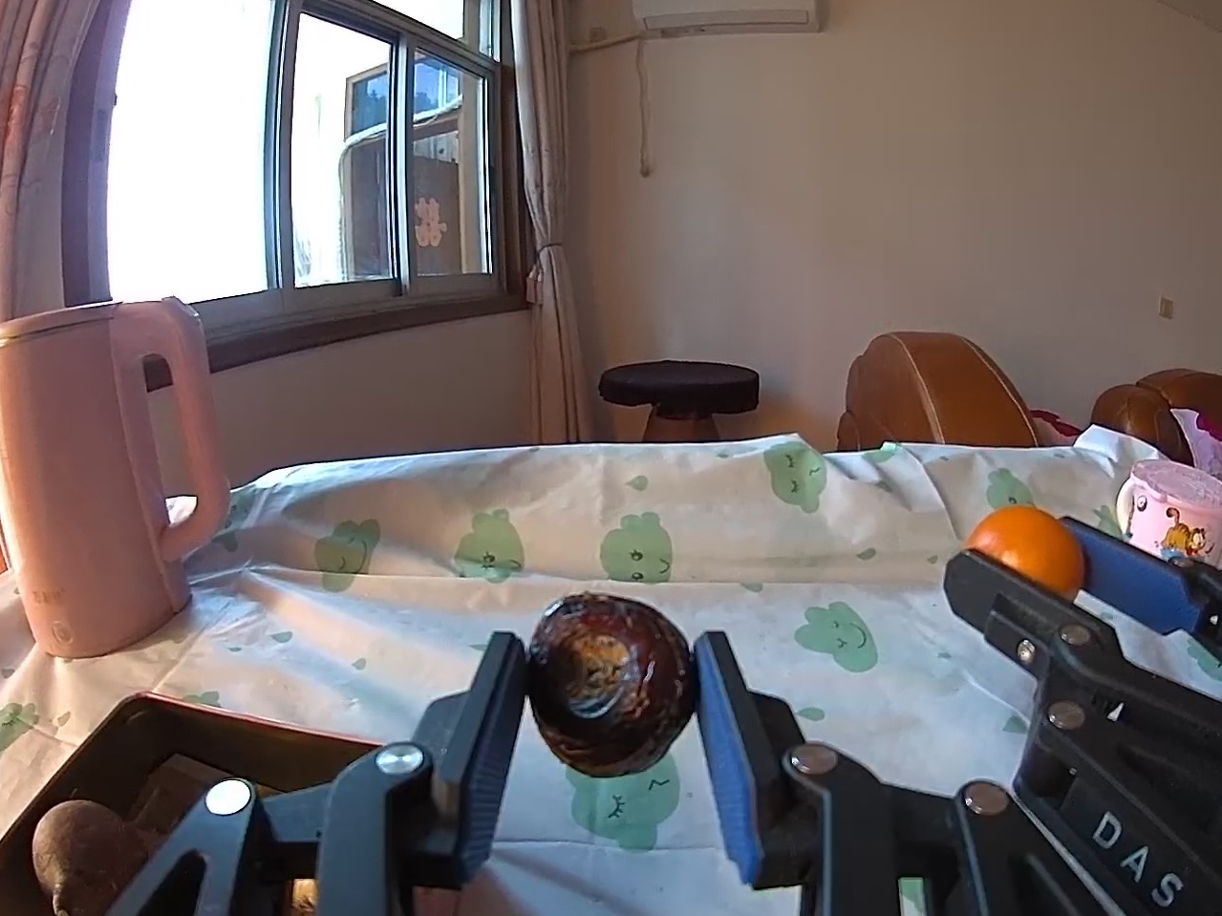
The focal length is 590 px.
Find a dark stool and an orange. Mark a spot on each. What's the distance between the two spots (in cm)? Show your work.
Dark stool: at (676, 392), depth ≈ 199.1 cm
Orange: at (1026, 542), depth ≈ 11.9 cm
Difference across the image ≈ 41.0 cm
Depth difference = 199.1 − 11.9 = 187.2 cm
Total distance = √(difference across the image² + depth difference²) = √(41.0² + 187.2²) = 191.6 cm
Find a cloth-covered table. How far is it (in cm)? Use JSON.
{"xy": [434, 600], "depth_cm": 32.3}
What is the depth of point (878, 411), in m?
1.586
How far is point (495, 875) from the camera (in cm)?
16.6
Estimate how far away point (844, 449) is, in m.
2.075
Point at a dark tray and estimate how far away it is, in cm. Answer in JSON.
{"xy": [128, 727], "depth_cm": 16.4}
